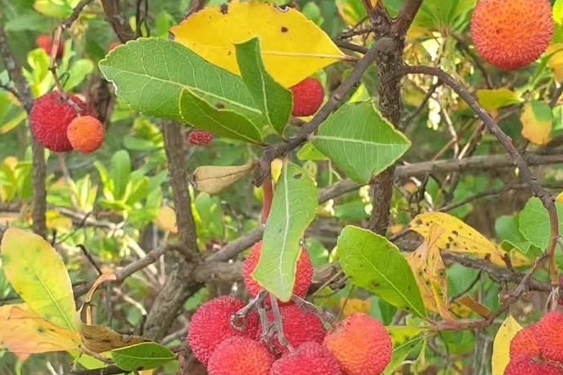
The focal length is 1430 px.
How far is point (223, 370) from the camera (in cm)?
41.5
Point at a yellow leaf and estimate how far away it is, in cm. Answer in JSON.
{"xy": [273, 33], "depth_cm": 42.2}
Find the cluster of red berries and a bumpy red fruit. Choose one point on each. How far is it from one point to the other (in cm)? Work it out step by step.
Cluster of red berries: at (283, 345), depth: about 42.5 cm
Bumpy red fruit: at (512, 26), depth: about 41.7 cm
Gap across the image: about 11.5 cm
Depth gap = 42.5 - 41.7 = 0.8 cm
Total distance = sqrt(gap across the image^2 + depth gap^2) = sqrt(11.5^2 + 0.8^2) = 11.5 cm
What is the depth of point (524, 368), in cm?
44.6
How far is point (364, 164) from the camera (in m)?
0.385
